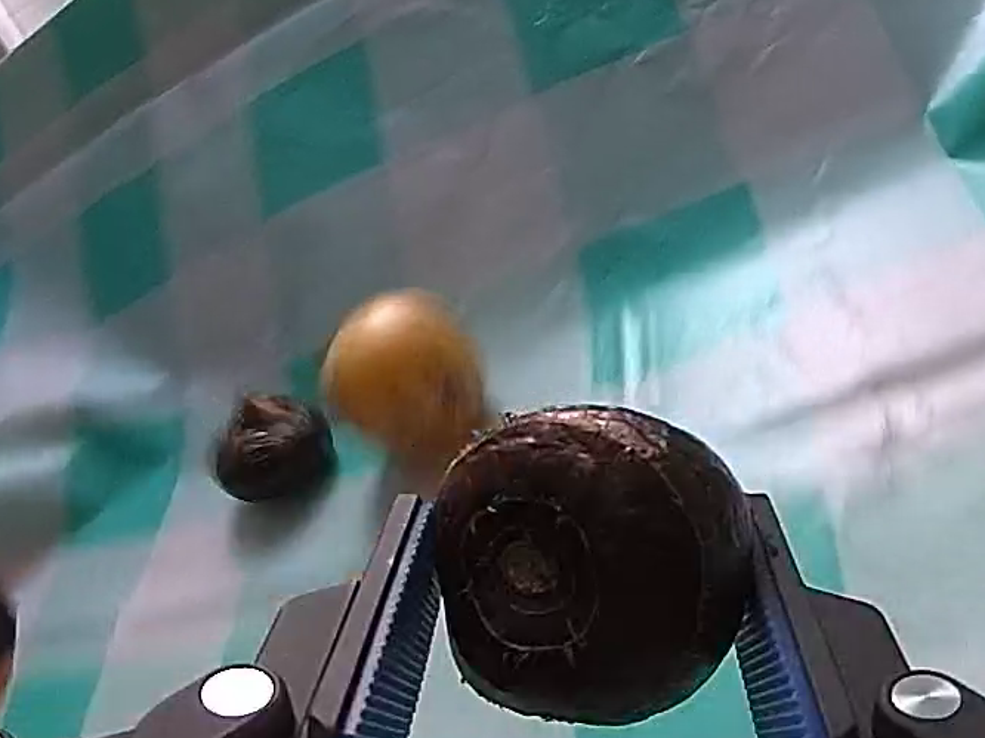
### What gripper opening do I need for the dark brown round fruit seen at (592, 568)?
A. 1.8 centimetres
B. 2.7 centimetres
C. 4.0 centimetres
C. 4.0 centimetres

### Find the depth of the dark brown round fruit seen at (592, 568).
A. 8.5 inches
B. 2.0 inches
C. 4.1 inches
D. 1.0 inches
C. 4.1 inches

